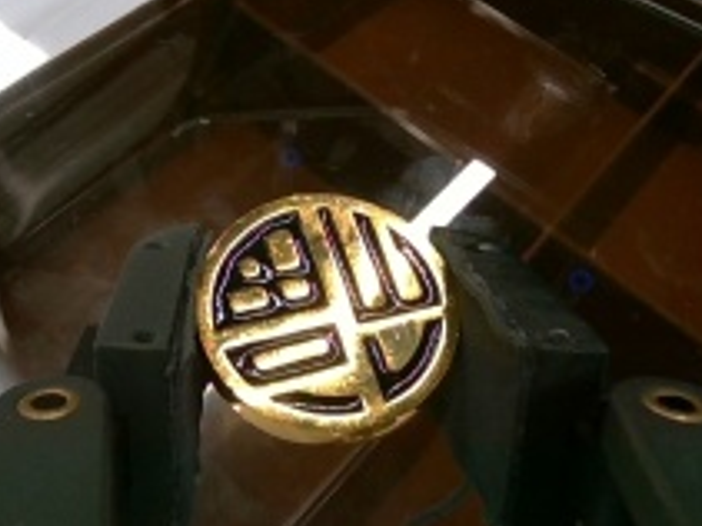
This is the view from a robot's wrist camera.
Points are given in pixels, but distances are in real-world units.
Query: I'm wondering how far the point at x=510, y=384 is from the point at x=683, y=451.
Result: The direct distance between the point at x=683, y=451 and the point at x=510, y=384 works out to 0.017 metres.
Query: Distance, the point at x=38, y=327 to the point at x=227, y=351?
Result: As the crow flies, the point at x=38, y=327 to the point at x=227, y=351 is 0.149 metres.
Query: What depth does the camera see the point at x=38, y=327 at?
Result: The camera sees the point at x=38, y=327 at a depth of 0.212 metres.
Query: Estimate the distance between the camera and the point at x=510, y=384.
Result: The camera's distance to the point at x=510, y=384 comes out to 0.079 metres.
Query: Answer this for the image: the point at x=344, y=487 closer to the camera than the point at x=683, y=451? (yes/no)
Result: no
Query: Give me the depth of the point at x=227, y=351.
Result: The point at x=227, y=351 sits 0.088 metres from the camera.
